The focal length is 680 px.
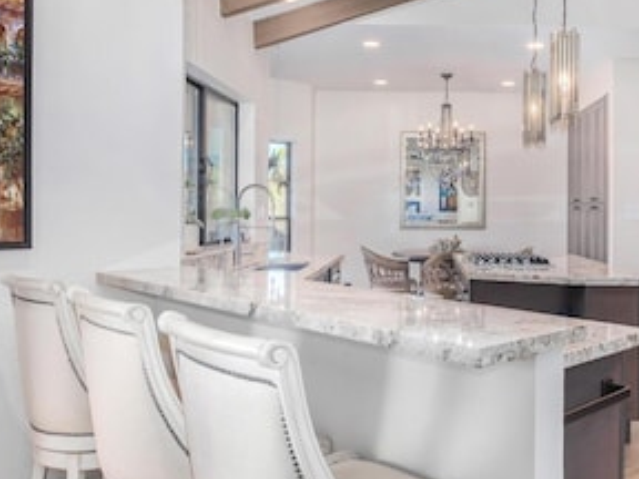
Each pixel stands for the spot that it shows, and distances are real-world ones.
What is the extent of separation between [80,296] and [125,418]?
1.18 feet

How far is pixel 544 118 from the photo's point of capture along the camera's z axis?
349cm

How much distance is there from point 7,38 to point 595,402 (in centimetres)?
235

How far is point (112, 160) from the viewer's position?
289 cm

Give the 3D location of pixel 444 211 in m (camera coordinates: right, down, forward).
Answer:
(1.55, -0.34, 8.19)

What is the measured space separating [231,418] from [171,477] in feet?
2.08

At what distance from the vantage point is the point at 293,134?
808cm

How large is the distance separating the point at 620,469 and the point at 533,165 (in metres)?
6.48

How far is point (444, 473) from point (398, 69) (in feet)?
17.6

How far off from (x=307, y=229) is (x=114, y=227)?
17.6ft

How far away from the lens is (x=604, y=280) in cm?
372

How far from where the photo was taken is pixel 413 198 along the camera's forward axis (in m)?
8.24

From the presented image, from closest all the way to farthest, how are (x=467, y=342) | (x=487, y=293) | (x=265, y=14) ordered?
(x=467, y=342) → (x=487, y=293) → (x=265, y=14)

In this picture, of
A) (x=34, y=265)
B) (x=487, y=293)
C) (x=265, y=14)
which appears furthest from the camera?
(x=265, y=14)

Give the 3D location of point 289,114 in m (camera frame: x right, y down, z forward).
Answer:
(-0.32, -1.48, 8.03)

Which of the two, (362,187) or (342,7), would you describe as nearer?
(342,7)

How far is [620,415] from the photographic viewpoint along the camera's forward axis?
1898 millimetres

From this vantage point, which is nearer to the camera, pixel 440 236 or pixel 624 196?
pixel 624 196

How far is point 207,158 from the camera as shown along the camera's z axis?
16.8 ft

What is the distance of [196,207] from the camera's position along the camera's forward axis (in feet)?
15.8

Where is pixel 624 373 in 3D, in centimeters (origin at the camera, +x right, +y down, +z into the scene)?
(157, 69, 335)

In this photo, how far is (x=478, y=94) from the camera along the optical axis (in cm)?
802

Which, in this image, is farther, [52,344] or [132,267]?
[132,267]
